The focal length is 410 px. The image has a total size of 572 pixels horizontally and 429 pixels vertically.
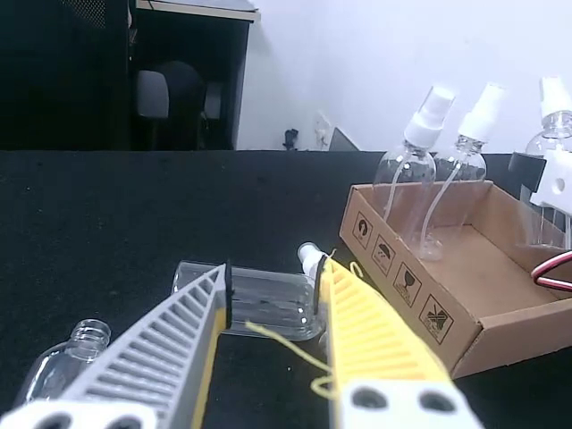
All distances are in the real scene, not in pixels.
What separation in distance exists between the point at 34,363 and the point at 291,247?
0.642 feet

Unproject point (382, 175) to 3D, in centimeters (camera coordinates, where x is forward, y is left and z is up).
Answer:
(31.3, -8.2, 2.7)

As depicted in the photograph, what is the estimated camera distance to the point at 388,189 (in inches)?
12.31

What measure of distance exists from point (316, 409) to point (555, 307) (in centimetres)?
15.8

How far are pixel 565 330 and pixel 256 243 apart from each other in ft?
0.741

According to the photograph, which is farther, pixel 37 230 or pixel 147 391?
pixel 37 230

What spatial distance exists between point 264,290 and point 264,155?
0.690 feet

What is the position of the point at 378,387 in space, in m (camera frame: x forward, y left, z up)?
(0.076, -0.019, -0.033)

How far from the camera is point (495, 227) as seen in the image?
1.255 ft

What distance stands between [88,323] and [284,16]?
1.475m

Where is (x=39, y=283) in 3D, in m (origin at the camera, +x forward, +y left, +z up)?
(0.272, 0.157, -0.049)

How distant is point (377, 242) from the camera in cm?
31.1

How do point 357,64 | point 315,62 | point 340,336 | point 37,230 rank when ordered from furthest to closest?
1. point 315,62
2. point 357,64
3. point 37,230
4. point 340,336

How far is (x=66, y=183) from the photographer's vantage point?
37.0 cm

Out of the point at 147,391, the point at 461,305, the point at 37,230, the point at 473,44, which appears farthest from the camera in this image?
the point at 473,44

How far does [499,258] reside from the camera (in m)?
0.369

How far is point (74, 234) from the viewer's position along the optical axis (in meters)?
0.317

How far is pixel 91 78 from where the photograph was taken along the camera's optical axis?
631 mm

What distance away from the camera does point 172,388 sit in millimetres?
79

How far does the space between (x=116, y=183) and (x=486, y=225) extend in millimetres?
354

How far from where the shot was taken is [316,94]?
61.44 inches

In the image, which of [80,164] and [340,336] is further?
[80,164]

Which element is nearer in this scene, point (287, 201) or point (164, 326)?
point (164, 326)
